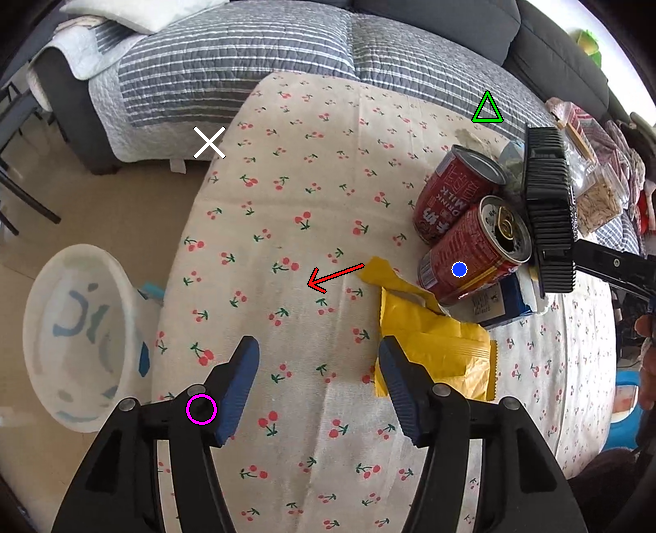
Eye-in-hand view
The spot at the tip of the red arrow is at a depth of eighteen centimetres.
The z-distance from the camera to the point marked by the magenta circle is seven centimetres.
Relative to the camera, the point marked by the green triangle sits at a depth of thirty centimetres.
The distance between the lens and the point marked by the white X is forty-three centimetres.
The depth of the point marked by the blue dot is fifteen centimetres.
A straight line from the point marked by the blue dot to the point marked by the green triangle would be thirty-nine centimetres long.
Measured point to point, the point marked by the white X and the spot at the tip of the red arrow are forty-four centimetres apart.
